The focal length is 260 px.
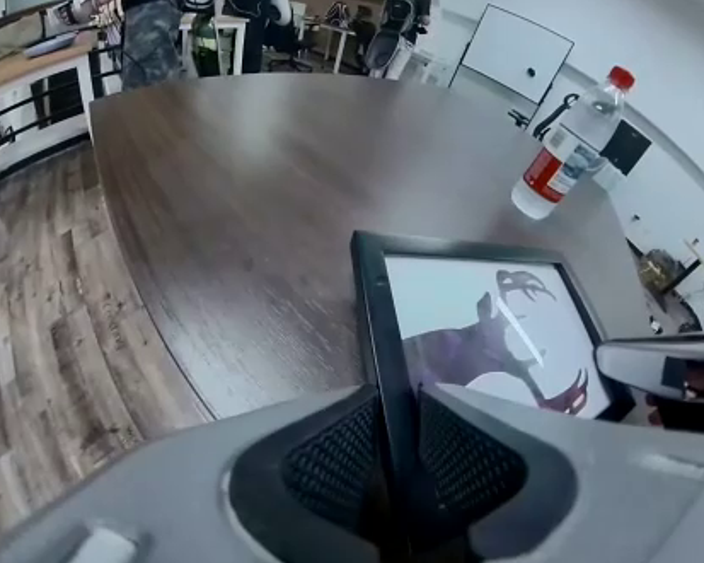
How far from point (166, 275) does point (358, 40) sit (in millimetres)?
4427

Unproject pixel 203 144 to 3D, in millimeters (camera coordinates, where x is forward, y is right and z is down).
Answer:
(232, -156, -135)

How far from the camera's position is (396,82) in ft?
2.006

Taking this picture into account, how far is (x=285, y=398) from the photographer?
0.124 meters

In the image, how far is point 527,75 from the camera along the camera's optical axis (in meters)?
2.079

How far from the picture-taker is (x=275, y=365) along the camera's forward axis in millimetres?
133

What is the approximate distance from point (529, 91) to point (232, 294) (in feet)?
12.356

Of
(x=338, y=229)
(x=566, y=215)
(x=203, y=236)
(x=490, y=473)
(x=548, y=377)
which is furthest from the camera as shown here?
(x=566, y=215)

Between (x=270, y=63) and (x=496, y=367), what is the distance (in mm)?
4697

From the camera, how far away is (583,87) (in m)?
1.733

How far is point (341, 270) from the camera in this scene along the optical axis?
0.178 metres

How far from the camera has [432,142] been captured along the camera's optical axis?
36.7cm

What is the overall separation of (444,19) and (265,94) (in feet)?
13.082

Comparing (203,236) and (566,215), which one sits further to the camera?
(566,215)

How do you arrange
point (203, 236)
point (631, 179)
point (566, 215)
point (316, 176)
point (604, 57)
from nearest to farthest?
1. point (203, 236)
2. point (316, 176)
3. point (566, 215)
4. point (604, 57)
5. point (631, 179)

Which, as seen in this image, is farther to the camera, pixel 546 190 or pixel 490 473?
pixel 546 190

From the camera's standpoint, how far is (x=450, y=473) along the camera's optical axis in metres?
0.080

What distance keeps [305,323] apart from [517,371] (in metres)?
0.126

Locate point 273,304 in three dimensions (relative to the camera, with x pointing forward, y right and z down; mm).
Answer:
(153, -46, 14)

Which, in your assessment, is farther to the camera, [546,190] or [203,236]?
[546,190]

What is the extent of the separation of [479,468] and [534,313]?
11.8cm

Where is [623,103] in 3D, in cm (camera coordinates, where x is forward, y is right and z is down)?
(15.6, 30.9, -20.9)

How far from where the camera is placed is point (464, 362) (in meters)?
0.127
